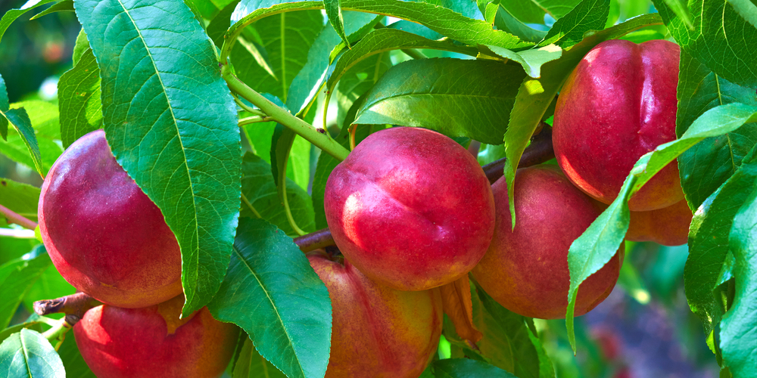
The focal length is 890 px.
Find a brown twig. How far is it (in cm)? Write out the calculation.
Pixel: (67, 306)
Endpoints: (34, 308), (101, 304)
Apparent span = √((101 - 34)² + (308 - 304)²) = 67 px
Physical span ≈ 3.1 cm
Distance from the camera = focal length × physical span / apparent span = 890 × 3.1 / 67 = 41.2 cm
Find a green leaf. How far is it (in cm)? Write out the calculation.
Pixel: (546, 91)
Endpoints: (506, 178), (648, 14)
Apparent span = √((648 - 506)² + (178 - 14)²) = 217 px
Physical span ≈ 8.7 cm
Distance from the camera = focal length × physical span / apparent span = 890 × 8.7 / 217 = 35.7 cm
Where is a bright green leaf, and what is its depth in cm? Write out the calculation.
Pixel: (444, 97)
Endpoints: (366, 99), (514, 96)
Apparent span = √((514 - 366)² + (99 - 96)²) = 148 px
Physical span ≈ 6.3 cm
Distance from the camera = focal length × physical span / apparent span = 890 × 6.3 / 148 = 37.9 cm
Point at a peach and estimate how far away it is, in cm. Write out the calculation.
Pixel: (107, 230)
Endpoints: (61, 156), (154, 304)
Apparent span = √((154 - 61)² + (304 - 156)²) = 175 px
Physical span ≈ 7.0 cm
Distance from the camera = focal length × physical span / apparent span = 890 × 7.0 / 175 = 35.6 cm
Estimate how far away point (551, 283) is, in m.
0.36
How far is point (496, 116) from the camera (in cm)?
38.2
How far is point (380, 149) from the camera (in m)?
0.36
